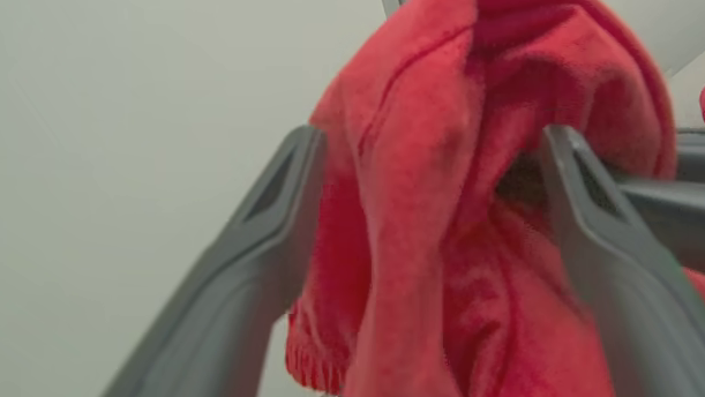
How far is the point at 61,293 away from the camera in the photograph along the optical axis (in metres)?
0.57

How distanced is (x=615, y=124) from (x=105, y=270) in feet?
1.84

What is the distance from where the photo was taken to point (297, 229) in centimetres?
9.3

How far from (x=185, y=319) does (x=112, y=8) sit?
1.706 feet

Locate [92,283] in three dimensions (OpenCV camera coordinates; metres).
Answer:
(-0.238, 0.075, 0.587)

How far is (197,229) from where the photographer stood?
2.062ft

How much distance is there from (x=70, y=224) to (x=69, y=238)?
0.043 feet

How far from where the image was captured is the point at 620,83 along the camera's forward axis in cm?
10.4

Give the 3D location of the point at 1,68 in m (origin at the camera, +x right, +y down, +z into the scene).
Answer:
(-0.284, -0.108, 0.493)

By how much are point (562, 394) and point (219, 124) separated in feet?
1.79

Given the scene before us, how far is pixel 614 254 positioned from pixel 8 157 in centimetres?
54.9

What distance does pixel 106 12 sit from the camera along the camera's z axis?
1.705ft

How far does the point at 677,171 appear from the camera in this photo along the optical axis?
0.12m

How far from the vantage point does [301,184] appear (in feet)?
0.32

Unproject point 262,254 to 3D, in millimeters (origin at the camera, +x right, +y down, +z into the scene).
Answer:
(-12, 8, 86)

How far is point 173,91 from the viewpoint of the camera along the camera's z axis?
1.882ft

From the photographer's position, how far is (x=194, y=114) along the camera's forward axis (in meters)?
0.59

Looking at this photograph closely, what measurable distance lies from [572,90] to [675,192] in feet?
0.10
